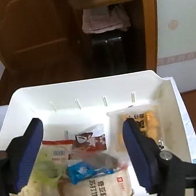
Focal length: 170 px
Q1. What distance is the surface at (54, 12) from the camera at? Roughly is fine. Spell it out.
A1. one hundred eighteen centimetres

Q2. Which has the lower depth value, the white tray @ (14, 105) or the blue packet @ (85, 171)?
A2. the blue packet

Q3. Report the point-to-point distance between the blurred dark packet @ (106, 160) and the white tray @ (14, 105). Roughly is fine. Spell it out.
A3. twenty-one centimetres

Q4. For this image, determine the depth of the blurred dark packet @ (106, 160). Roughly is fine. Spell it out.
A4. twenty-nine centimetres

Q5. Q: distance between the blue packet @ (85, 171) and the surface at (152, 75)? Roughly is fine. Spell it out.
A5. twenty-one centimetres

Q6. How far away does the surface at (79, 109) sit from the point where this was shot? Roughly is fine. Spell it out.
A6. thirty-eight centimetres

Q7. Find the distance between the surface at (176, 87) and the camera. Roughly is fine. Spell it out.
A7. twenty-nine centimetres

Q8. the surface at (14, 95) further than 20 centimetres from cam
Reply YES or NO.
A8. YES

